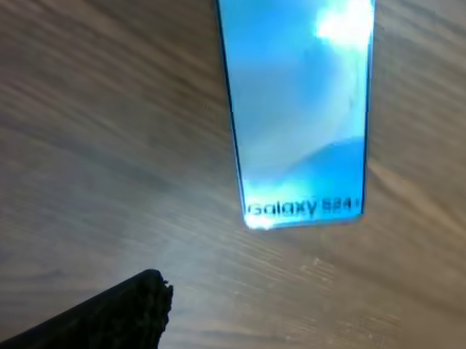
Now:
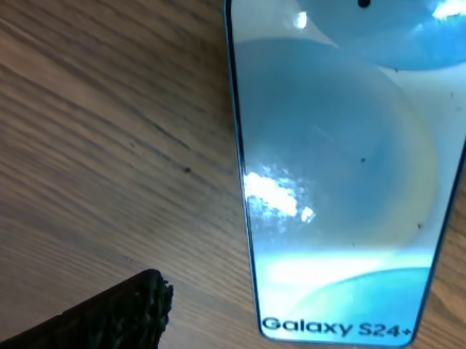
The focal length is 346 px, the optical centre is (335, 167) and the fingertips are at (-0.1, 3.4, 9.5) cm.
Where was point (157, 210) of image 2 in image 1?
[159, 119]
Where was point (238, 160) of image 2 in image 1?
[222, 64]
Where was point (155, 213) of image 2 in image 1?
[158, 121]
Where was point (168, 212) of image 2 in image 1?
[168, 119]
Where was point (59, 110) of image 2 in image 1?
[87, 39]
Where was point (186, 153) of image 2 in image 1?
[182, 66]
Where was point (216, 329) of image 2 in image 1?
[210, 231]
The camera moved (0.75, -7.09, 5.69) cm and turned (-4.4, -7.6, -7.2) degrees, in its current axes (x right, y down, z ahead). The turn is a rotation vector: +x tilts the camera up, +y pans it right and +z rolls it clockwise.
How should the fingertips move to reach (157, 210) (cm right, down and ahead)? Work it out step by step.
In image 1: (159, 119)
Lens distortion: small
Corrected for the turn = (159, 119) rotated by (4.4, 7.6, 7.2) degrees = (220, 77)
Shift in y = 77 - 210 = -133 px
Pixels from centre = 77 - 167 = -90 px
Depth = (focal length * move down - pixels from centre * move ahead) / shift = (346 * (-7.09) - (-90) * 5.69) / (-133) = (-2453.14 - (-512.1)) / (-133) = -1941.04 / (-133) = 14.6 cm
Right of the camera = (x - centre x) * depth / focal length = (157 - 335) * 14.6 / 346 = -7.5 cm
Down from the camera = (y - centre y) * depth / focal length = (210 - 167) * 14.6 / 346 = 1.8 cm
From the fingertips = (right, down, depth) - fingertips = (-7.5, 1.8, 14.6) - (-0.1, 3.4, 9.5) = (-7.4, -1.6, 5.1) cm
Is that point where the fingertips would close? no
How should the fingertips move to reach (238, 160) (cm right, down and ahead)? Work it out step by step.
In image 1: (222, 64)
Lens distortion: small
Corrected for the turn = (222, 64) rotated by (4.4, 7.6, 7.2) degrees = (284, 28)
Shift in y = 28 - 160 = -132 px
Pixels from centre = 28 - 167 = -139 px
Depth = (focal length * move down - pixels from centre * move ahead) / shift = (346 * (-7.09) - (-139) * 5.69) / (-132) = (-2453.14 - (-790.91)) / (-132) = -1662.23 / (-132) = 12.6 cm
Right of the camera = (x - centre x) * depth / focal length = (238 - 335) * 12.6 / 346 = -3.5 cm
Down from the camera = (y - centre y) * depth / focal length = (160 - 167) * 12.6 / 346 = -0.3 cm
From the fingertips = (right, down, depth) - fingertips = (-3.5, -0.3, 12.6) - (-0.1, 3.4, 9.5) = (-3.4, -3.7, 3.1) cm
Is that point where the fingertips would close? no
